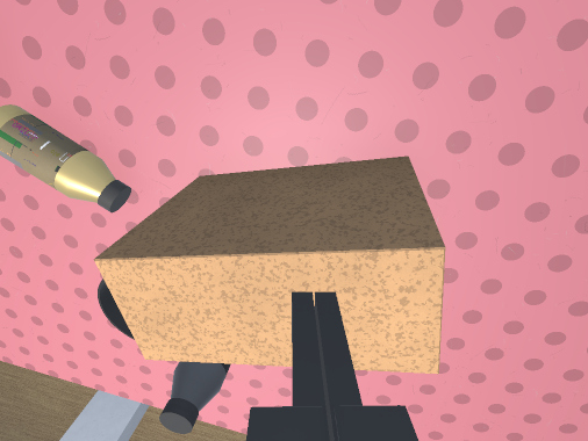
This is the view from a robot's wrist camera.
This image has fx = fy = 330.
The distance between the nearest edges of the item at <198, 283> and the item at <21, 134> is 2.6 inches.
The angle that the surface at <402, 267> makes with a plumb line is 90 degrees.
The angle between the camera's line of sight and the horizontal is 60 degrees.
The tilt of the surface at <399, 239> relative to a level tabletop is 90 degrees.
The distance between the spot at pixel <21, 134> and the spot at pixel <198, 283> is 9.3 inches.
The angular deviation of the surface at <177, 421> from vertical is 89 degrees.
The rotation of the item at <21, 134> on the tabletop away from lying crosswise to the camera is 33 degrees.
